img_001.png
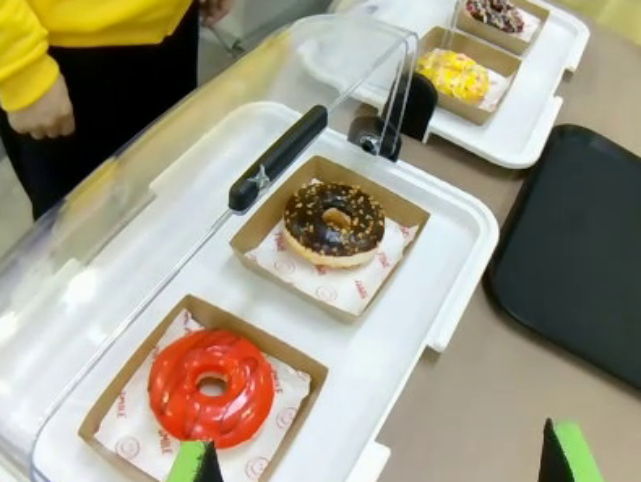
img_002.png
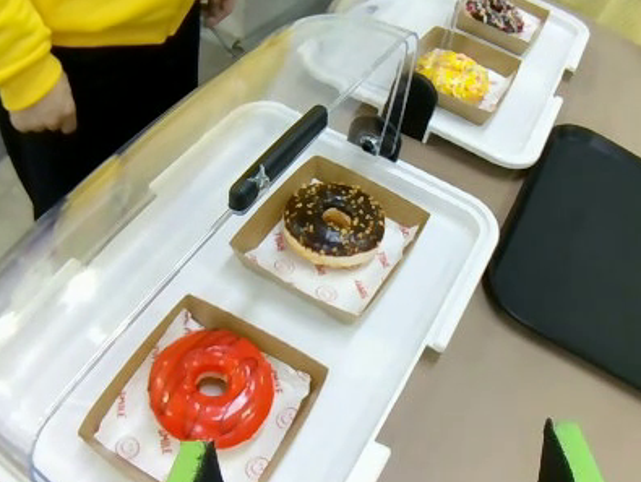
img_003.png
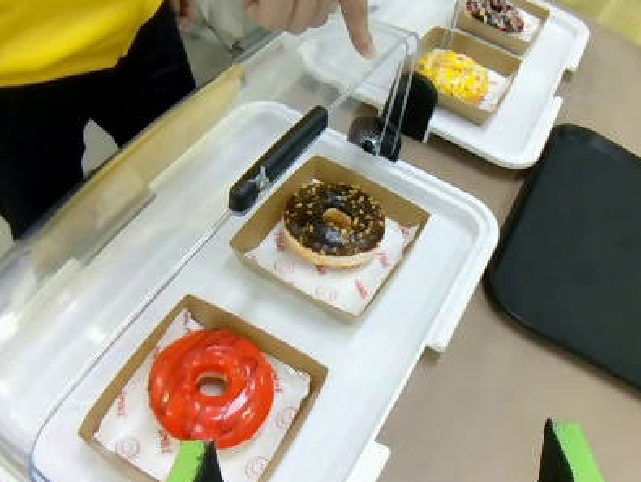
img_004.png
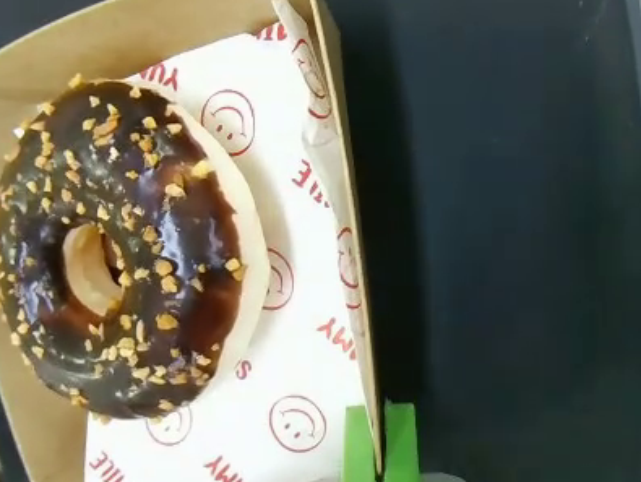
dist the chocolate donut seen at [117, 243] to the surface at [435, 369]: 9.3 centimeters.
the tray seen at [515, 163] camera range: 14.8 centimeters.
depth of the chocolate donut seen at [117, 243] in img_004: 12.9 centimeters.
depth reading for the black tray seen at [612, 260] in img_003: 58.6 centimeters.
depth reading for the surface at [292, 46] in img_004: 12.9 centimeters.
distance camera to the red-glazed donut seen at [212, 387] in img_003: 41.9 centimeters.
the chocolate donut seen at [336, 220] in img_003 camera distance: 52.8 centimeters.
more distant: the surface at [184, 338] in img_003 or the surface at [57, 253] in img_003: The surface at [184, 338] in img_003.
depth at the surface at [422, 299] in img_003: 51.7 centimeters.
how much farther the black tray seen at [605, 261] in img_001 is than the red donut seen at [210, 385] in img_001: 16.8 centimeters.
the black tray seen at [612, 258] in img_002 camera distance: 58.8 centimeters.
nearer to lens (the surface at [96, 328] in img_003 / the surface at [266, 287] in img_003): The surface at [96, 328] in img_003.
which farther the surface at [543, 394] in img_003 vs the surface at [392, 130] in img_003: The surface at [392, 130] in img_003.
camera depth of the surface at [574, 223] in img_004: 14.5 centimeters.
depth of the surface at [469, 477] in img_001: 42.1 centimeters.
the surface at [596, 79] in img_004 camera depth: 13.7 centimeters.
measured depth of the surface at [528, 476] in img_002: 42.6 centimeters.
